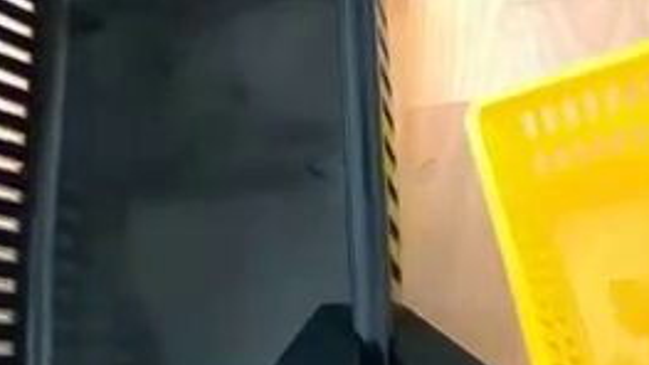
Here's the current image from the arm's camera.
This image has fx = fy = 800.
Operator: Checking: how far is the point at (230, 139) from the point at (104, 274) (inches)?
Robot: approximately 1.7 in
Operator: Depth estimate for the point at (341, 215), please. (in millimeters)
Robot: approximately 167 mm
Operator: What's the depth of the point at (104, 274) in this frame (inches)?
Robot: approximately 7.4 in
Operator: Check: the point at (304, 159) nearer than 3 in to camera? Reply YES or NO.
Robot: NO
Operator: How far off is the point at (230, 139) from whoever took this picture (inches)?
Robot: approximately 7.2 in
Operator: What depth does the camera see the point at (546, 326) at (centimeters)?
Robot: approximately 25.0 cm
